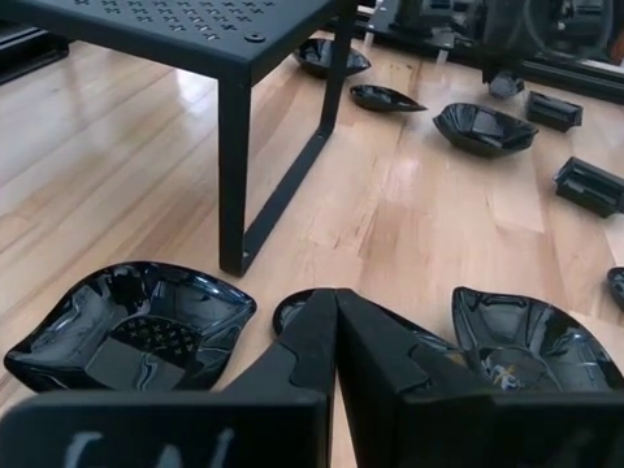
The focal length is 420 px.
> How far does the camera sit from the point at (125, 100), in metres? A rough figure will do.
About 0.40 m
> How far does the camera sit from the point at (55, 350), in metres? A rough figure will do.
About 0.19 m
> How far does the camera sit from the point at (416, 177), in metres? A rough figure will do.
About 0.38 m
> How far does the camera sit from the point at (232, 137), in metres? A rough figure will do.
About 0.18 m
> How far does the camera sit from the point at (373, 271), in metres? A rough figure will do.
About 0.29 m
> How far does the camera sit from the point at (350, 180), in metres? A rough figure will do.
About 0.36 m
